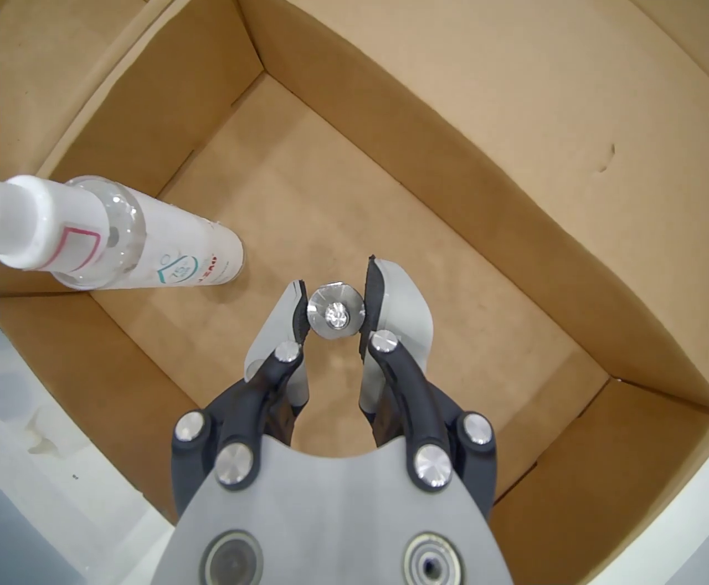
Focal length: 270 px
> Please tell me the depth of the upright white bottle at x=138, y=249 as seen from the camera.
About 92 mm.
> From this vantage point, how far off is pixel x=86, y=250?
About 77 mm.
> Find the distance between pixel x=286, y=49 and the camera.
About 136 mm.
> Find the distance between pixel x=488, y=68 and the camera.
About 111 mm.
